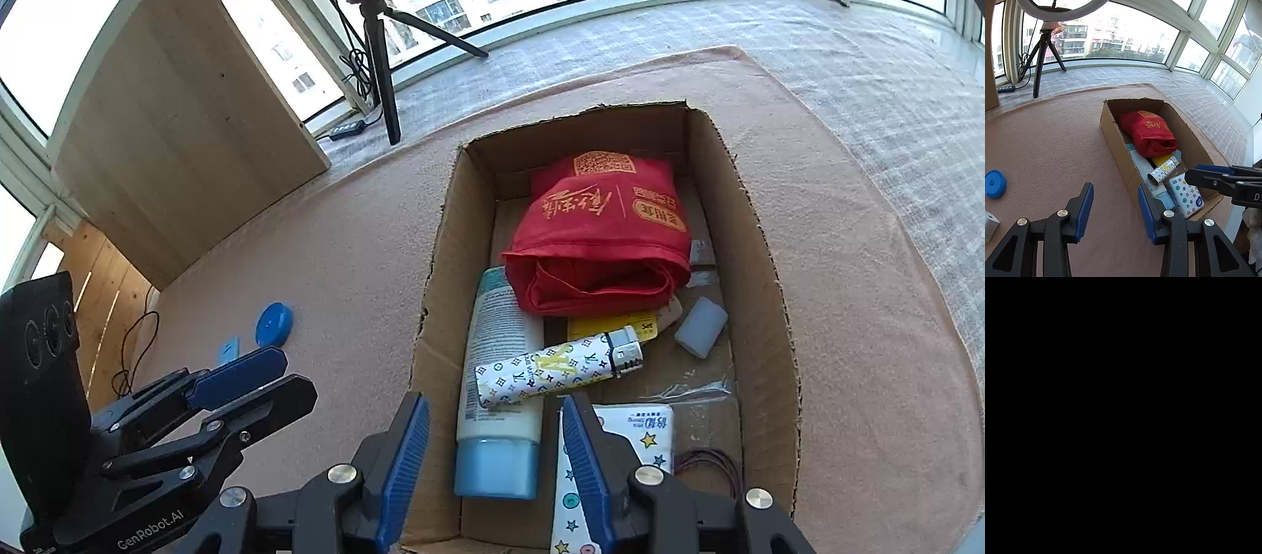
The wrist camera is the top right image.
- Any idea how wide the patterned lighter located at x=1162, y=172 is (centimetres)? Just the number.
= 2.3
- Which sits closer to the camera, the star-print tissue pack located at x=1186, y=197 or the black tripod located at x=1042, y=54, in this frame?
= star-print tissue pack
